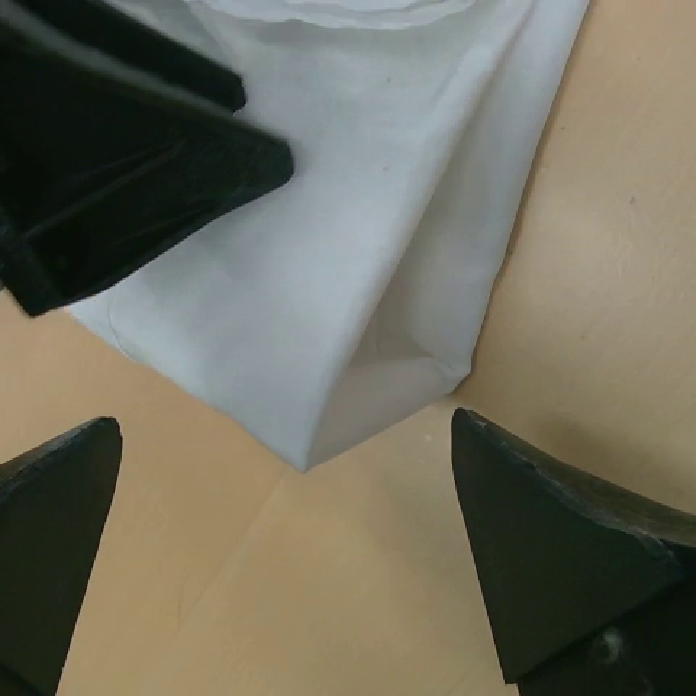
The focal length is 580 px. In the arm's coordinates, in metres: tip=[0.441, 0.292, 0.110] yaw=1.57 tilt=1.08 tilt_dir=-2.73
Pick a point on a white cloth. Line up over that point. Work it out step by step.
White cloth: pixel (435, 83)
Where the gripper would land: (319, 423)
Offset right in the picture: about 0.026 m
Offset up in the picture: about 0.104 m
Picture right, in the arm's axes = (cos(yaw), sin(yaw)) = (cos(1.57), sin(1.57)) = (0.001, 1.000)
Picture up, in the arm's axes = (-sin(yaw), cos(yaw)) = (-1.000, 0.001)
Move = offset right * picture right + offset up * picture up = 0.026 * (0.001, 1.000) + 0.104 * (-1.000, 0.001) = (-0.104, 0.026) m
New position = tip + move = (0.441, 0.292) + (-0.104, 0.026) = (0.337, 0.318) m
Length of the move = sqrt((-0.104)^2 + 0.026^2) = 0.107 m
Lined up before moving (within 0.02 m)? 0.107 >= 0.02, so no
